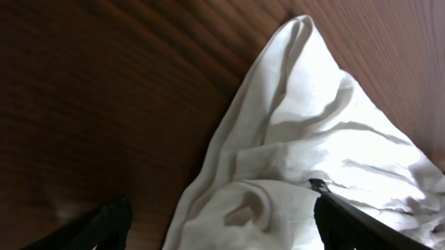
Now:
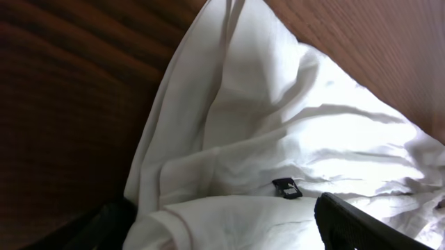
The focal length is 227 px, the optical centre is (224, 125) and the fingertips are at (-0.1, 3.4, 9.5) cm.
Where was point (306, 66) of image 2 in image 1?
[343, 88]
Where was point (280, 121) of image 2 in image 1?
[321, 130]
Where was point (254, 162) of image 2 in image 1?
[301, 160]
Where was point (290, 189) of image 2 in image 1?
[323, 187]
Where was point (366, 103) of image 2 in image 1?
[381, 124]
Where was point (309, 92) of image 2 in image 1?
[343, 109]
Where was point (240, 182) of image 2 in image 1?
[289, 175]
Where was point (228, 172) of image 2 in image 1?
[284, 164]
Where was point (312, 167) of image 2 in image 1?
[337, 173]
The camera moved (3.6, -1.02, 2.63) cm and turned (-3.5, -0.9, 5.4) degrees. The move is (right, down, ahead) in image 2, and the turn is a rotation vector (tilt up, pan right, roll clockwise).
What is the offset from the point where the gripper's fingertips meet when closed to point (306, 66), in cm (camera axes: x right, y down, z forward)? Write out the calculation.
In image 1: (343, 88)
Lens distortion: small
Corrected for the turn = (343, 88) rotated by (3.5, 0.9, -5.4) degrees = (344, 62)
Parallax in x = 344 - 306 = 38 px
Pixels from centre = 344 - 224 = 120 px
Depth = (focal length * move right - pixels from centre * move ahead) / parallax = (227 * 3.6 - 120 * 2.63) / 38 = (817.2 - 315.6) / 38 = 501.6 / 38 = 13.2 cm
Right of the camera = (x - centre x) * depth / focal length = (306 - 224) * 13.2 / 227 = 4.8 cm
Down from the camera = (y - centre y) * depth / focal length = (66 - 125) * 13.2 / 227 = -3.4 cm
From the fingertips = (right, down, depth) - fingertips = (4.8, -3.4, 13.2) - (-0.1, 3.4, 9.5) = (4.9, -6.8, 3.7) cm
Would the fingertips close on that exact spot? no
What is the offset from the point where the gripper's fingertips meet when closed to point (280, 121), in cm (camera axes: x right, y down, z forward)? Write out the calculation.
In image 1: (321, 130)
Lens distortion: small
Corrected for the turn = (321, 130) rotated by (3.5, 0.9, -5.4) degrees = (325, 107)
Parallax in x = 325 - 280 = 45 px
Pixels from centre = 325 - 224 = 101 px
Depth = (focal length * move right - pixels from centre * move ahead) / parallax = (227 * 3.6 - 101 * 2.63) / 45 = (817.2 - 265.63) / 45 = 551.57 / 45 = 12.3 cm
Right of the camera = (x - centre x) * depth / focal length = (280 - 224) * 12.3 / 227 = 3.0 cm
Down from the camera = (y - centre y) * depth / focal length = (121 - 125) * 12.3 / 227 = -0.2 cm
From the fingertips = (right, down, depth) - fingertips = (3.0, -0.2, 12.3) - (-0.1, 3.4, 9.5) = (3.1, -3.6, 2.8) cm
Would the fingertips close on that exact spot? no
